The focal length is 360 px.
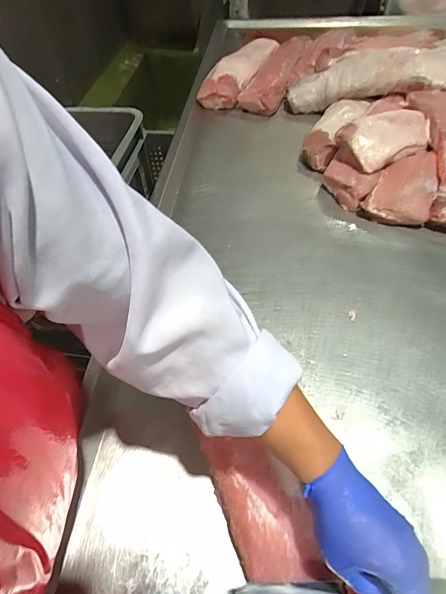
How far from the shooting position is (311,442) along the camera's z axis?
1.081 ft

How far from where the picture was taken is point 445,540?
0.43 meters

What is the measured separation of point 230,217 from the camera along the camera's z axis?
83.6 centimetres

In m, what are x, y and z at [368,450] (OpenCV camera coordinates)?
(0.199, 0.211, 0.494)

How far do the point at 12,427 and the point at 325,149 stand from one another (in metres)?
0.88

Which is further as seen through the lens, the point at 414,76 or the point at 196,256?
the point at 414,76

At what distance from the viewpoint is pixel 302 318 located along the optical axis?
2.092ft

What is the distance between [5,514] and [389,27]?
6.723 ft

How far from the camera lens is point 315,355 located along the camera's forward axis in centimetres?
58.9

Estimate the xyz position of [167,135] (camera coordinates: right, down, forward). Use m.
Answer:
(-0.182, -0.528, 1.176)

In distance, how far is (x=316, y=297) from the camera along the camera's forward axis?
665mm

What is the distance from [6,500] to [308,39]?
158.6 centimetres

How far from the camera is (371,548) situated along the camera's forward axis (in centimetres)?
30.8

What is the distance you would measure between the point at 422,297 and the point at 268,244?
30.9 centimetres

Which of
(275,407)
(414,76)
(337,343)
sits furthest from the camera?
(414,76)

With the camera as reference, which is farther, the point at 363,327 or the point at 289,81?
the point at 289,81

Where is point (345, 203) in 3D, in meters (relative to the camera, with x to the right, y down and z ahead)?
(0.281, -0.215, 0.821)

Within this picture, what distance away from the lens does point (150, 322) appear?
298mm

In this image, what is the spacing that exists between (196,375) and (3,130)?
234mm

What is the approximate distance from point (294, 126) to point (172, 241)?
3.182 ft

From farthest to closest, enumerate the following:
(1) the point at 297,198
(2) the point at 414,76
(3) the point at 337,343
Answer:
(2) the point at 414,76 > (1) the point at 297,198 > (3) the point at 337,343

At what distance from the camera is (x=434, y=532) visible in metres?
0.43

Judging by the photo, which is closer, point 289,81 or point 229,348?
point 229,348
